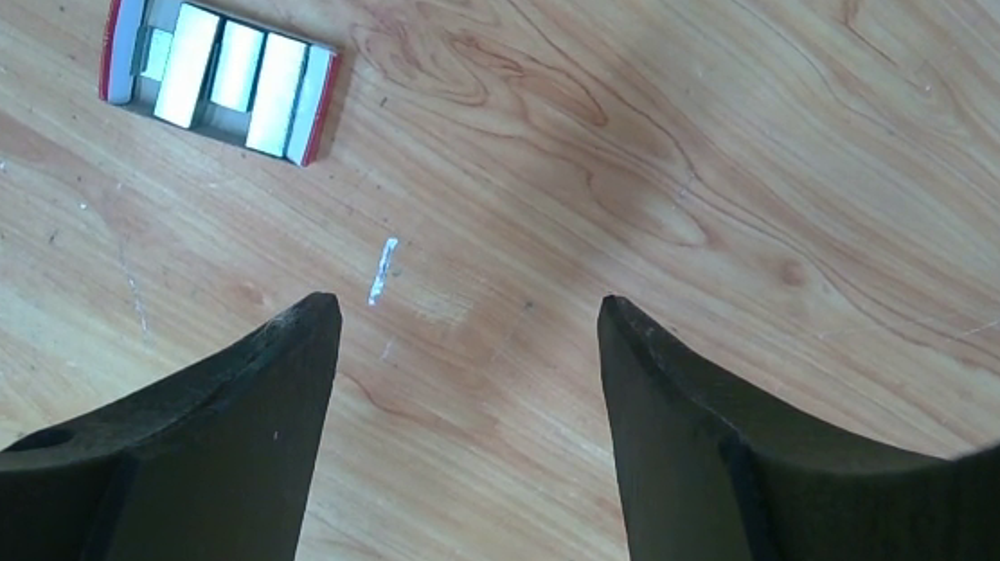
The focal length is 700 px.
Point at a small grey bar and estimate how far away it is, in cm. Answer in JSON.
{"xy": [196, 29], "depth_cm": 20.9}
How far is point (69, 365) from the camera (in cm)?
25.7
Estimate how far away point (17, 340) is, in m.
0.26
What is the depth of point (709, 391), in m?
0.09
